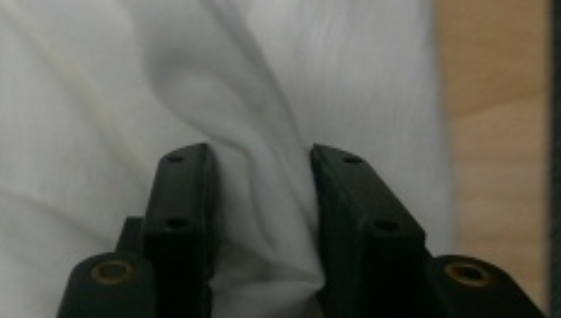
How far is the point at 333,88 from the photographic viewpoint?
13.8 cm

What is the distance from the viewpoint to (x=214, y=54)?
12.5 centimetres

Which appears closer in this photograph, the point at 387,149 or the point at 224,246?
the point at 224,246

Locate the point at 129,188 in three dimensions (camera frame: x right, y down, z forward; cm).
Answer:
(-3.6, 0.7, 12.2)

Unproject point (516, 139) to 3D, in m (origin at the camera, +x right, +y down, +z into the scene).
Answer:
(0.071, -0.006, 0.173)

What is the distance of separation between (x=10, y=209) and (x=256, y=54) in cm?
6.9

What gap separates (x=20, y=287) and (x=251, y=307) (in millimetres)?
52

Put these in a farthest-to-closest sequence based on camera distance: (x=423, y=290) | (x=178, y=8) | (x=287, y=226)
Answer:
(x=178, y=8) > (x=287, y=226) > (x=423, y=290)

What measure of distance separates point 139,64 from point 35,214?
44mm

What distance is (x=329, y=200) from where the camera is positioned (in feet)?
0.308

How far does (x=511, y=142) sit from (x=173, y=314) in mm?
132

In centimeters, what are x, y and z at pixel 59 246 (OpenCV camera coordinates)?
(-5.1, 2.0, 11.5)

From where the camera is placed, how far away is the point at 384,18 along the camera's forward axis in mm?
146

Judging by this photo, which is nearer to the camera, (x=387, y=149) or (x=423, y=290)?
(x=423, y=290)

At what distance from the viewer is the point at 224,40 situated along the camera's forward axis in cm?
12.7

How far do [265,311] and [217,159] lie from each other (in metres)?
0.034

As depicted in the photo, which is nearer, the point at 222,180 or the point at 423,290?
the point at 423,290

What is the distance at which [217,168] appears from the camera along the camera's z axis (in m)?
0.112

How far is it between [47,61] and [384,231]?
99 millimetres

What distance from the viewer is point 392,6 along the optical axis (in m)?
0.149

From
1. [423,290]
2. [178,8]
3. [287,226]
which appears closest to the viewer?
[423,290]

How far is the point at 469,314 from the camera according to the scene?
0.214 feet

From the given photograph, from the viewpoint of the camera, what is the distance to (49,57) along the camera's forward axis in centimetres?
13.1
